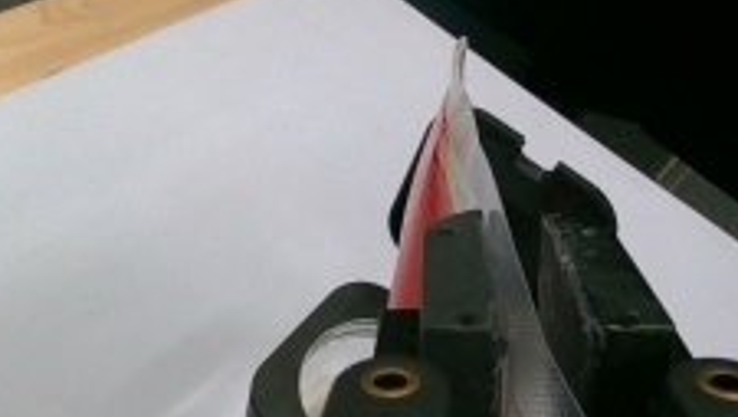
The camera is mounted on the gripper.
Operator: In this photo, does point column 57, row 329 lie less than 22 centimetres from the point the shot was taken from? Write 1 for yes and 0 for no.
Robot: 0
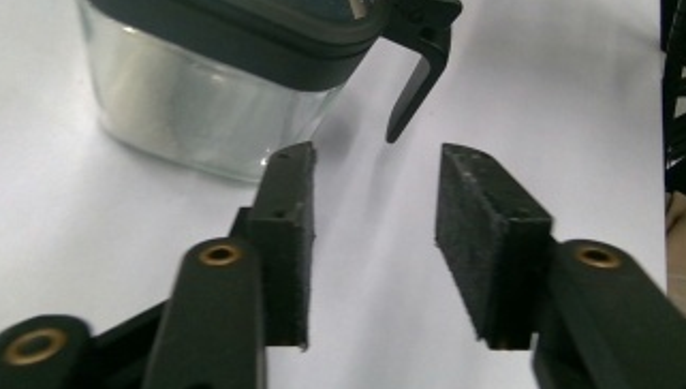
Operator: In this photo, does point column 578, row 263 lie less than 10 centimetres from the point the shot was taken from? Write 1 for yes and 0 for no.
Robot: 1
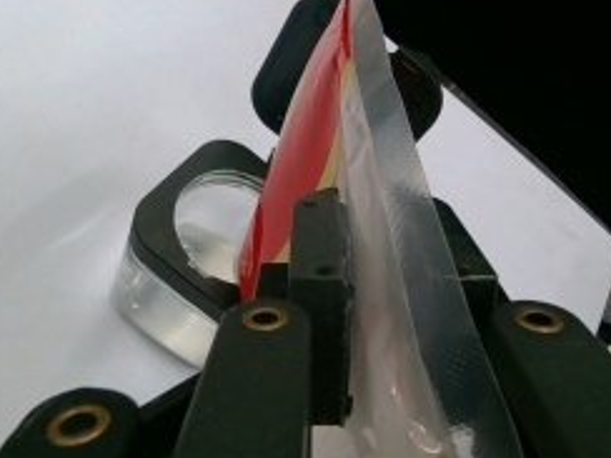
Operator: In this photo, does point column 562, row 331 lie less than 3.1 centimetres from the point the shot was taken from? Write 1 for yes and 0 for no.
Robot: 0
